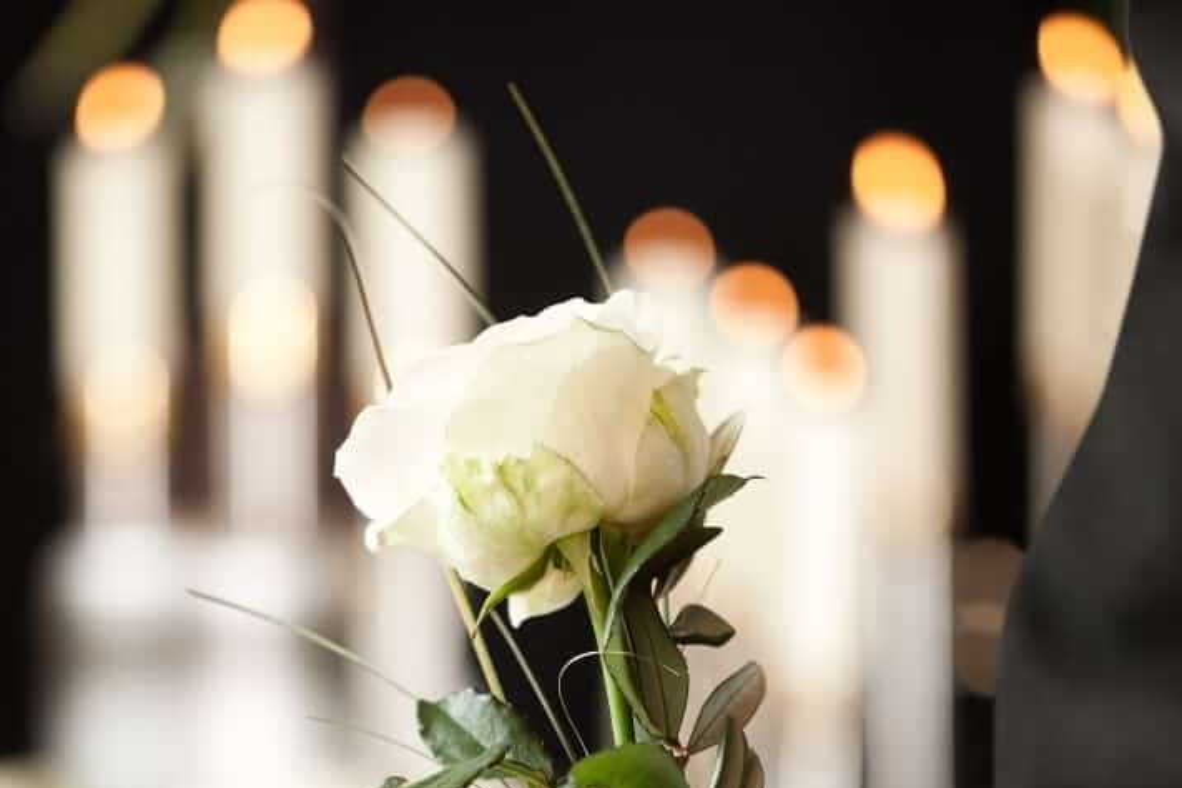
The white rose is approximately 8.0 centimetres in width.
